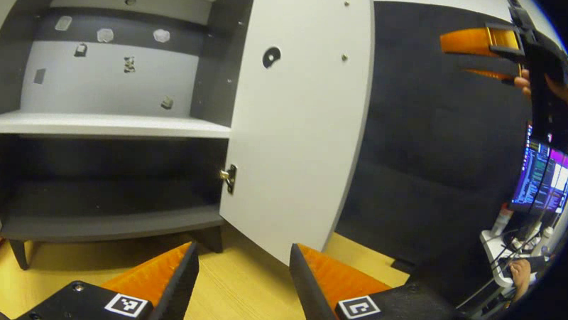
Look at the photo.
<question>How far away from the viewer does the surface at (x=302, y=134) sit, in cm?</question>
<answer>I'd say 28.8 cm.</answer>
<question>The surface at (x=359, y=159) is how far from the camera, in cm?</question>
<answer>I'd say 102.2 cm.</answer>
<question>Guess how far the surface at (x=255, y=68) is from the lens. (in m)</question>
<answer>Depth: 0.355 m.</answer>
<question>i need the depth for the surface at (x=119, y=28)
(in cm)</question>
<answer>Maybe 36.9 cm.</answer>
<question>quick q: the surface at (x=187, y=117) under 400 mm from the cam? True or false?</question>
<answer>false</answer>
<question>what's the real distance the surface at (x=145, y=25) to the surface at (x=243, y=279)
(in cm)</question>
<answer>Straight line: 73.6 cm.</answer>
